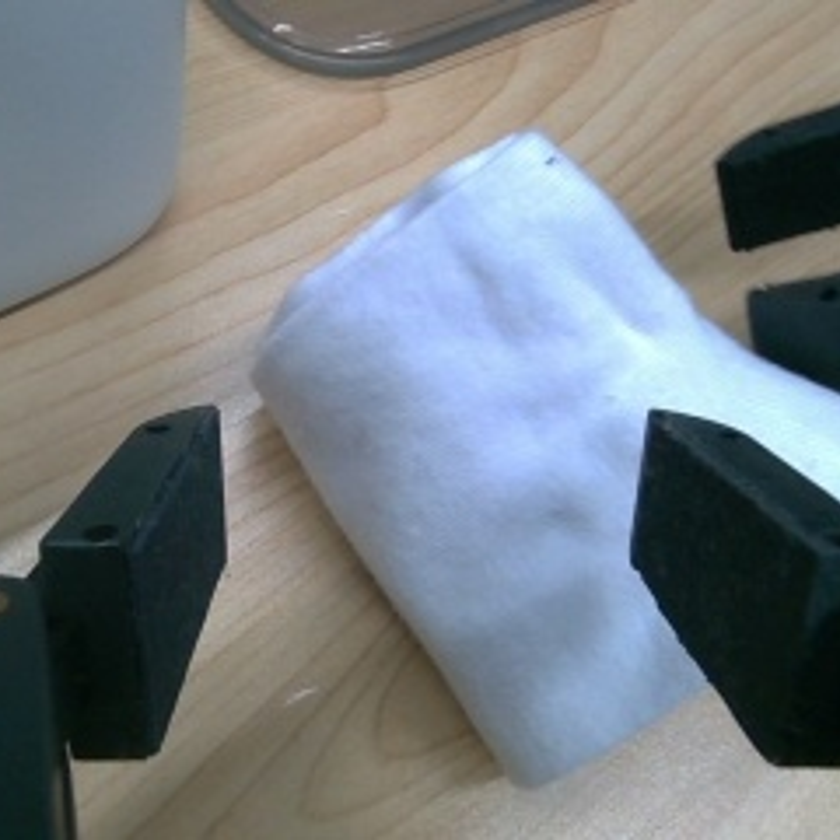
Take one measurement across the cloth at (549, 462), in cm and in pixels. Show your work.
True size ≈ 11.1 cm
Edges: (378, 579), (732, 339)
Apparent size = √((732 − 378)² + (579 − 339)²) = 428 px
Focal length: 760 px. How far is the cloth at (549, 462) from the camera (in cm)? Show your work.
Depth = focal length × true size ÷ apparent size = 760 × 11.1 ÷ 428 = 19.7 cm
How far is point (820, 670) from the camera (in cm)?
7.5
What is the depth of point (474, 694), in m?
0.19
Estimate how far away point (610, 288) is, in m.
0.19
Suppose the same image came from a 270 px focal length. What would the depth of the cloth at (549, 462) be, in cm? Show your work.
Depth = focal length × true size ÷ apparent size = 270 × 11.1 ÷ 428 = 7.0 cm
